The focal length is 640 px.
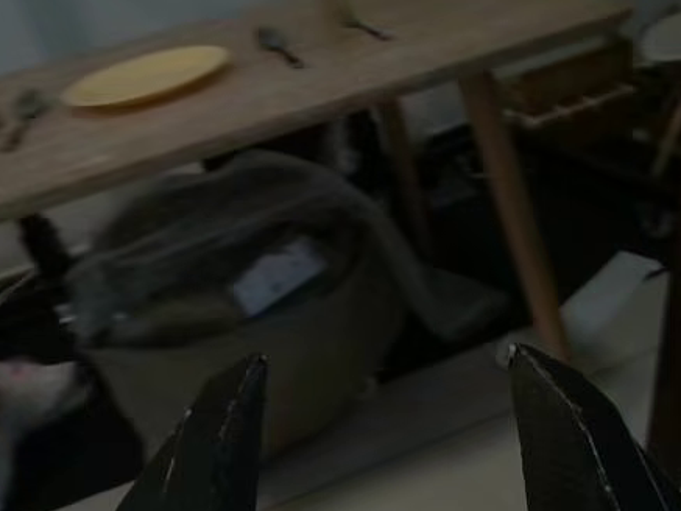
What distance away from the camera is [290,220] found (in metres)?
0.943

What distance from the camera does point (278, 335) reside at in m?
0.870

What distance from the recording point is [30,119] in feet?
2.517

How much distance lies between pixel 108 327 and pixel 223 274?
18.8 cm

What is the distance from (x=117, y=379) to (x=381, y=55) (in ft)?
1.928

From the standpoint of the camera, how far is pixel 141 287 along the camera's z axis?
911 millimetres

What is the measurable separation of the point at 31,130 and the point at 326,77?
0.345 metres

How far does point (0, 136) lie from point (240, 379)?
75.7 centimetres

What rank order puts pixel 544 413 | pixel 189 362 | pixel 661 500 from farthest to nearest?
pixel 189 362 > pixel 544 413 > pixel 661 500

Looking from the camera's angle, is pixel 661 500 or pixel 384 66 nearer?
pixel 661 500

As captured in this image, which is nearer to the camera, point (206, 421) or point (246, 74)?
point (206, 421)

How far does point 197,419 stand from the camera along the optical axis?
87mm

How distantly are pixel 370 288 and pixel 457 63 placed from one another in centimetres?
42.4

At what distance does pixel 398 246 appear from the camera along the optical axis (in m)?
1.090

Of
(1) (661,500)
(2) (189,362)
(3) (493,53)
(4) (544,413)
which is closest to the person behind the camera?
(1) (661,500)

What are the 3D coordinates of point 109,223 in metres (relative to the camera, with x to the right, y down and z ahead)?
(-0.381, -0.052, 1.049)

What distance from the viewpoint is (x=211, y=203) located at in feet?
3.410

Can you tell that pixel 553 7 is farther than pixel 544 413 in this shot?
Yes

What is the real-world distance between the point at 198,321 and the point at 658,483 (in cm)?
81.1

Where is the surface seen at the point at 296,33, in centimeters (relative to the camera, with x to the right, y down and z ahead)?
(-5.9, -29.7, 86.9)

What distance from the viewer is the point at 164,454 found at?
81 mm

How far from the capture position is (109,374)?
3.055 feet

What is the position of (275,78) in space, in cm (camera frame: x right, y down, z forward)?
(-7.3, -19.6, 71.6)
